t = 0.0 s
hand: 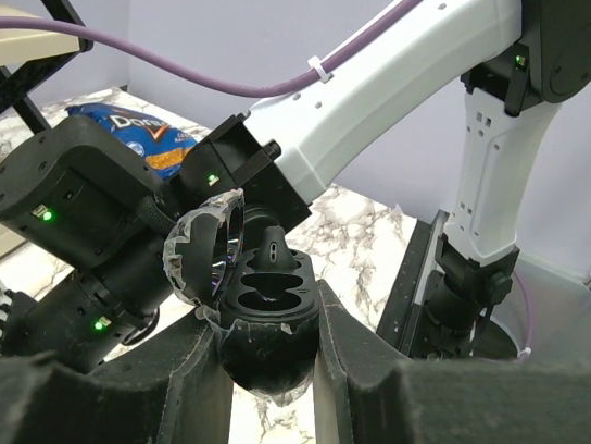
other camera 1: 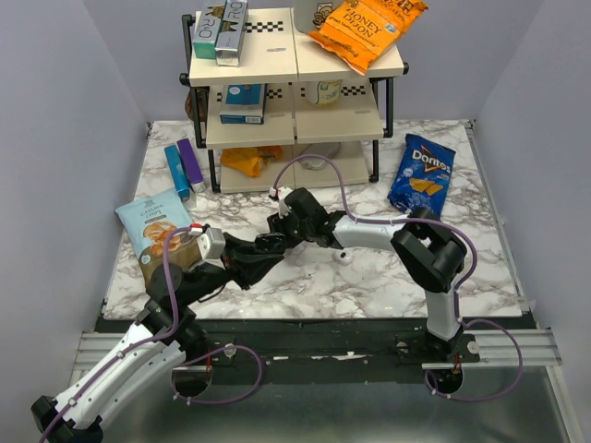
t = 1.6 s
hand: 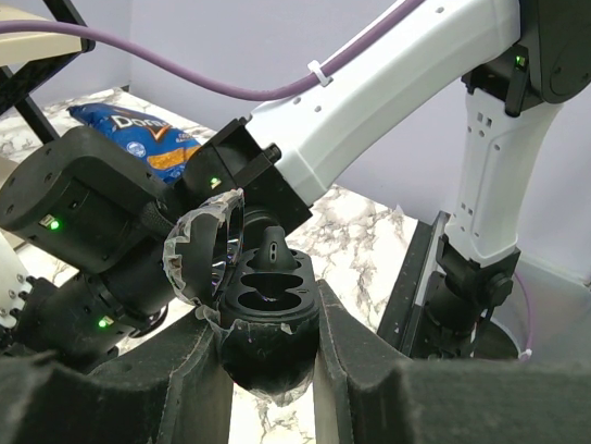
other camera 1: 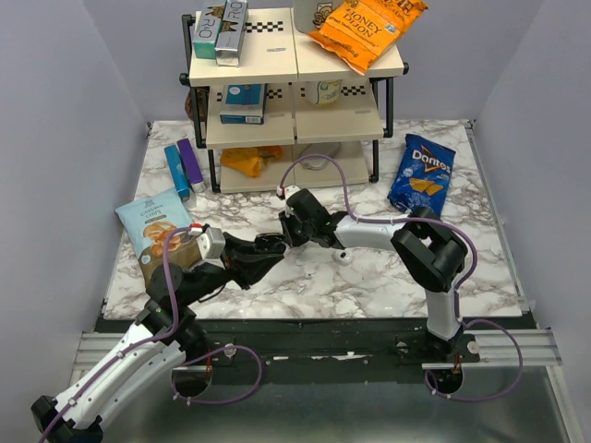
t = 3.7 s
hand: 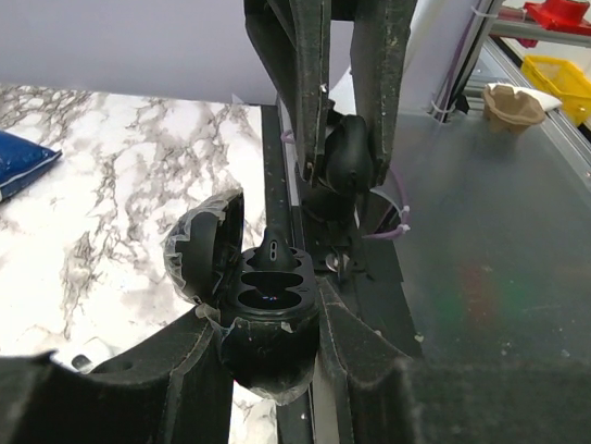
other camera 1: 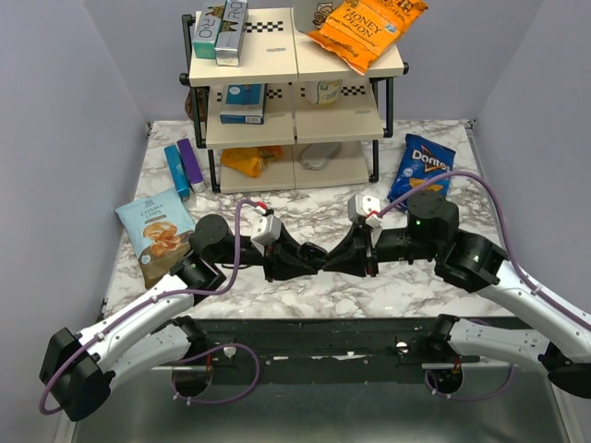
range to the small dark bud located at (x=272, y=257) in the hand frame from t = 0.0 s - 123 mm
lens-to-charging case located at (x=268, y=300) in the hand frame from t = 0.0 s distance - 104 mm
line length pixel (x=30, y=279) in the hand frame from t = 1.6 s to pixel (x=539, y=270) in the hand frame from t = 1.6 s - 773 mm
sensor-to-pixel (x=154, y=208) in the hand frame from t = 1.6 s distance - 245 mm
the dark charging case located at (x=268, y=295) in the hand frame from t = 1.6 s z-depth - 110 mm
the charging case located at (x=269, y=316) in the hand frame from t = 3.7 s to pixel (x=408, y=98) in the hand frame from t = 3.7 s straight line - 757 mm
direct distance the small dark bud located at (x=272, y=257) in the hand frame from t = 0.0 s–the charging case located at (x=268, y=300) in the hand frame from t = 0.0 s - 21 mm
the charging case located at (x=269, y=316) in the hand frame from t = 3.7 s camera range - 92 mm
